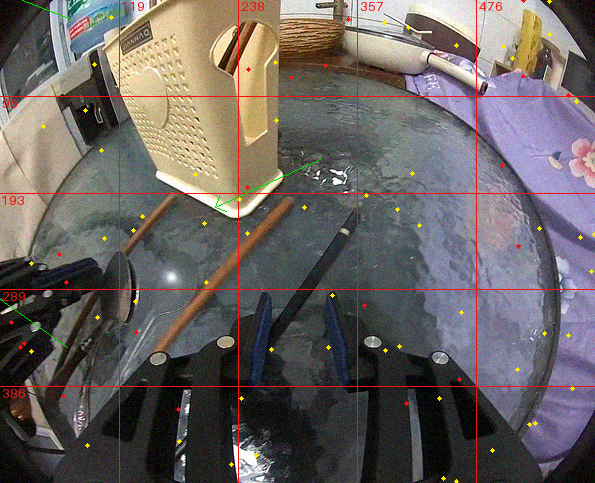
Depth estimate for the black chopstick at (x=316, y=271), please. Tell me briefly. Estimated at 14.7 centimetres.
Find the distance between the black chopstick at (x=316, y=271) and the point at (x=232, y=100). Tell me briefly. About 11.5 centimetres.
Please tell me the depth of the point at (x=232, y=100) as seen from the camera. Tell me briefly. I'd say 10.2 centimetres.
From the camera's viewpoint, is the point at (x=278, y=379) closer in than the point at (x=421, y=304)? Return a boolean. True
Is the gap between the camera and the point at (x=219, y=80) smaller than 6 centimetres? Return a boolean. False
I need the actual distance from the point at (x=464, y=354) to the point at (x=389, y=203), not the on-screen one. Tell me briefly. Approximately 13.4 centimetres.
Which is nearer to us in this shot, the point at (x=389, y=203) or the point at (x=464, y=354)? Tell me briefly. Going with the point at (x=464, y=354).
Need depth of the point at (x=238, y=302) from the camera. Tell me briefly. The depth is 13.5 centimetres.
